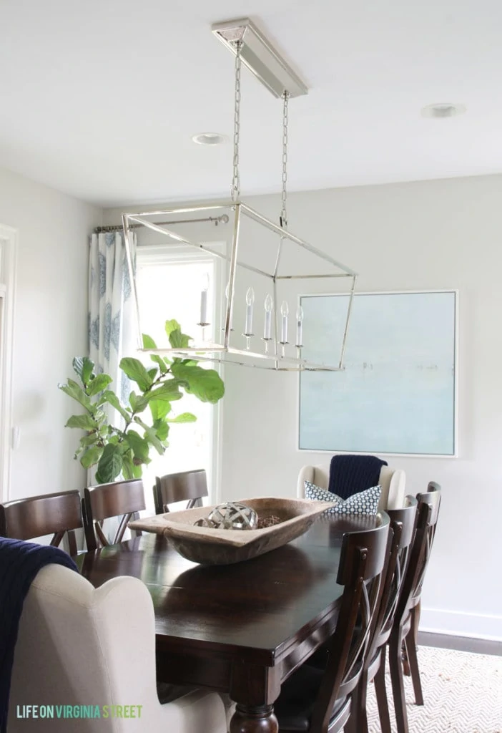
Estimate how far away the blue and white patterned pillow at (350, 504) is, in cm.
371.1
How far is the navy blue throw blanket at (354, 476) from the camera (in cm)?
412.5
